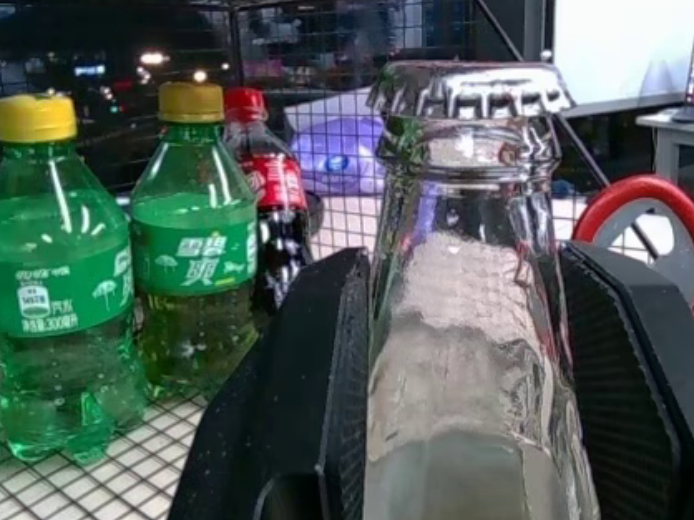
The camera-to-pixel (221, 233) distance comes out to 32.5cm.
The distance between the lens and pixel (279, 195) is 40.2cm.
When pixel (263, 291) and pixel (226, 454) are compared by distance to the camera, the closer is pixel (226, 454).
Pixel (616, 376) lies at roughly 7.2cm from the camera.
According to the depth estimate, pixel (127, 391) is 32.0cm from the camera.
